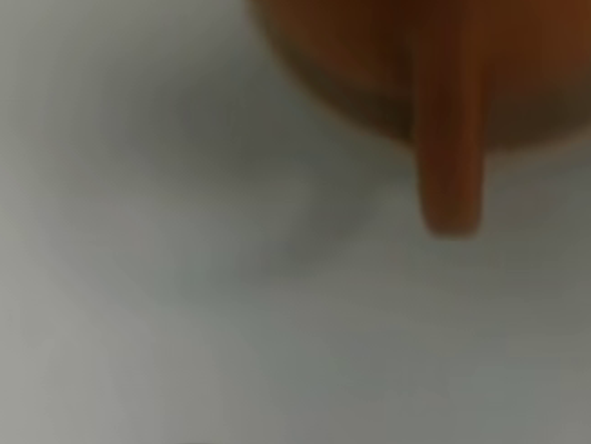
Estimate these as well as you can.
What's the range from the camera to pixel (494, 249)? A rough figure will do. 20 centimetres.
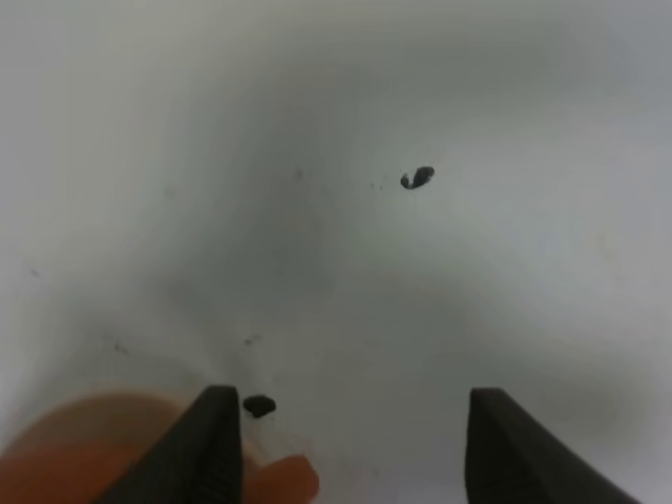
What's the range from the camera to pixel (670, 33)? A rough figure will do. 16 centimetres.
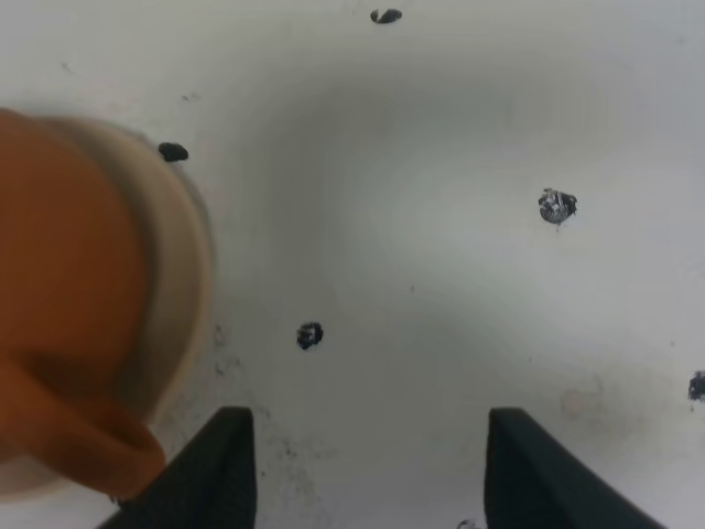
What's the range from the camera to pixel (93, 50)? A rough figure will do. 22 centimetres.
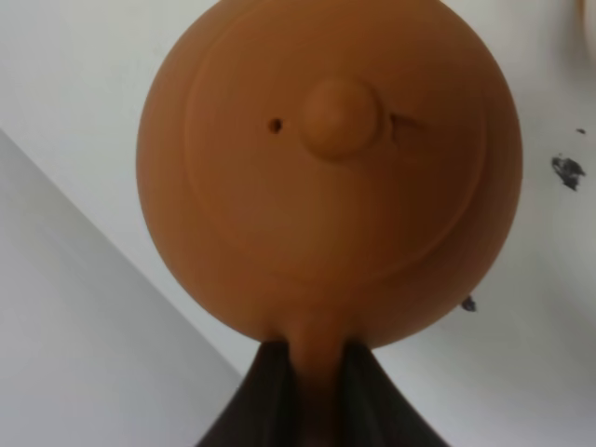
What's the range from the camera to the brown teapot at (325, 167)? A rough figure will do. 10 centimetres.
